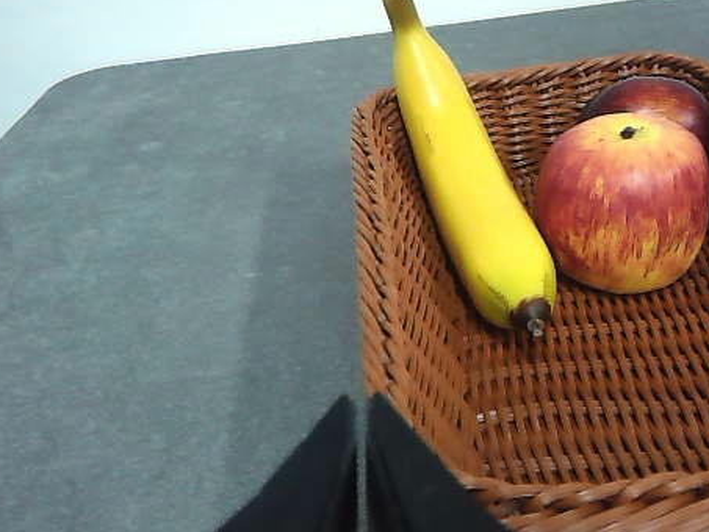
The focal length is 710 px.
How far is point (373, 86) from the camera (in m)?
0.589
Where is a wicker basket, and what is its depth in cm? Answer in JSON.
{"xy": [675, 420], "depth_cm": 25.2}
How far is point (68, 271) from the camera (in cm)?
39.5
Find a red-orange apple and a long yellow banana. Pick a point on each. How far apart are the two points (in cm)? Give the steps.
Red-orange apple: at (623, 193), depth: about 27.7 cm
Long yellow banana: at (498, 251), depth: about 27.6 cm
Difference across the image: about 5.4 cm
Depth difference = 27.7 - 27.6 = 0.1 cm
Distance = sqrt(difference across the image^2 + depth difference^2) = sqrt(5.4^2 + 0.1^2) = 5.4 cm
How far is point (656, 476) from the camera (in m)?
0.174
